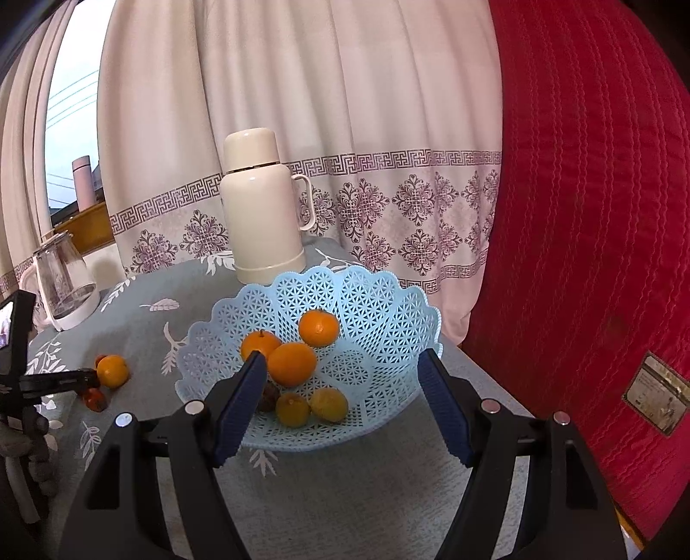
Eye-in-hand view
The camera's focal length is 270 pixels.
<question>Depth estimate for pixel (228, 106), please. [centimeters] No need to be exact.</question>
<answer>49</answer>
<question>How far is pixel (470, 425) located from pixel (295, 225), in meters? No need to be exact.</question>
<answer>0.40</answer>
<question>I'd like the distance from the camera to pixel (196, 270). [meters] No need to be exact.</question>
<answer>0.49</answer>
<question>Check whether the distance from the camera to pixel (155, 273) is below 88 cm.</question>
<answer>yep</answer>
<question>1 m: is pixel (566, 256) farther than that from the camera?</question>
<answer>nope</answer>
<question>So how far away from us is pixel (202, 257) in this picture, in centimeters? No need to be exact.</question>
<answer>53</answer>
